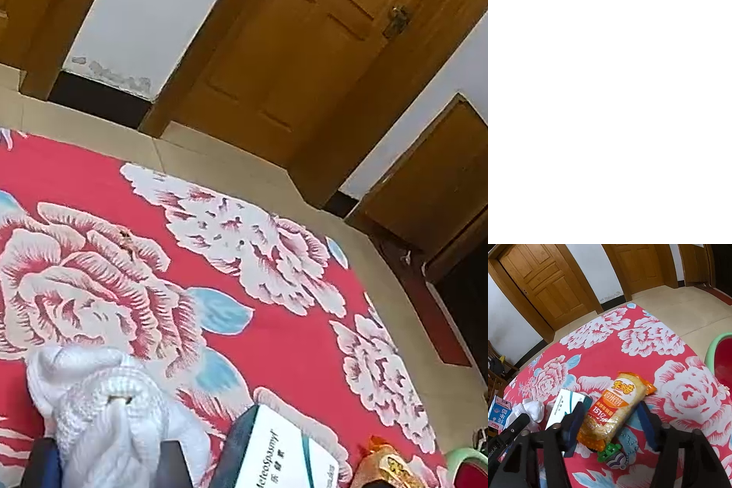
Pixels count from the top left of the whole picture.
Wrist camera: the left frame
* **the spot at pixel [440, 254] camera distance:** 2.693 m
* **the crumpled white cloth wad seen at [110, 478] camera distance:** 0.091 m
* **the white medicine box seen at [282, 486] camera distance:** 0.162 m
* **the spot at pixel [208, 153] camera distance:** 1.937 m
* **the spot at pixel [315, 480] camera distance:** 0.175 m
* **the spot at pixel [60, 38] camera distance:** 1.370 m
